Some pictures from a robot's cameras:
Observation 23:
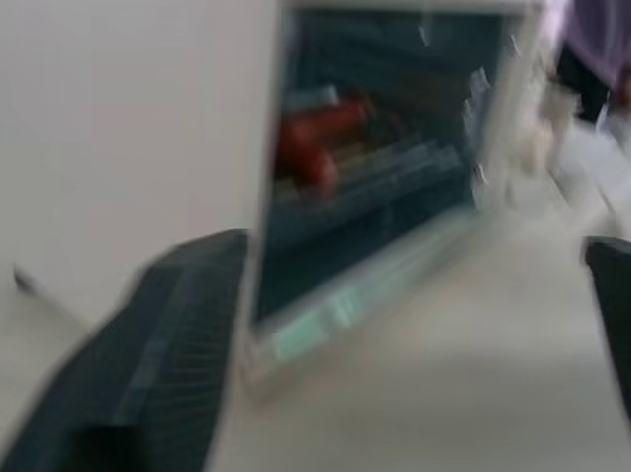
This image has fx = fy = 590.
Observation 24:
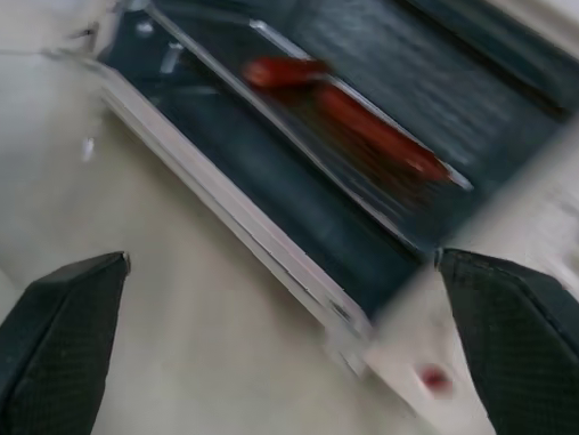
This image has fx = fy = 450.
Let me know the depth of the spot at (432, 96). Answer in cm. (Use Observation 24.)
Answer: 38.4
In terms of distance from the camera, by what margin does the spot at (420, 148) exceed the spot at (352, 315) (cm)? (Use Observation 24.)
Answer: 6.2
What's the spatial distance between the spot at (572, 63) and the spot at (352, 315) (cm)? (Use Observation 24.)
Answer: 14.7
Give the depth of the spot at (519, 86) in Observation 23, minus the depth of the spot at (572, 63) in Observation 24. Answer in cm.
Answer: 23.1
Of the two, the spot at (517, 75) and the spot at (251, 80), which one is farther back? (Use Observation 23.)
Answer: spot at (517, 75)
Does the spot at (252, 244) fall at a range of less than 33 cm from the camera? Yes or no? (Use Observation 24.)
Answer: yes
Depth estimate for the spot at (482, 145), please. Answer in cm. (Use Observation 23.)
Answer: 43.7
